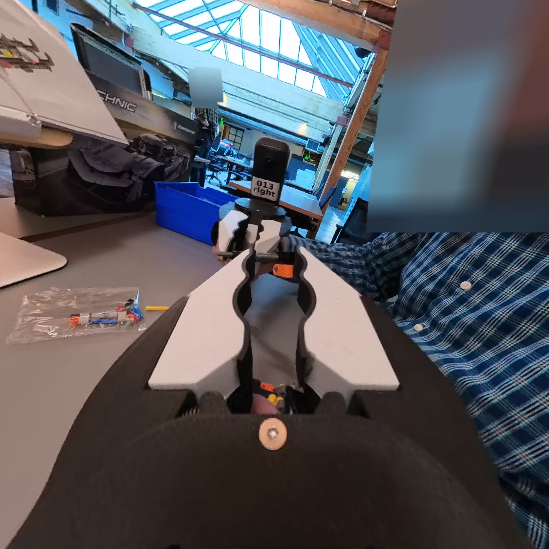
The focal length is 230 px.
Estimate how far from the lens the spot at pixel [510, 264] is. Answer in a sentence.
That's 26.3 cm.
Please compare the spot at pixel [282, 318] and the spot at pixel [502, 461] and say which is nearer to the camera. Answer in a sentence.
The spot at pixel [502, 461] is closest.
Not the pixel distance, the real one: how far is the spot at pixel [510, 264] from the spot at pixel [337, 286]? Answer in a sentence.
The distance is about 29.3 cm.
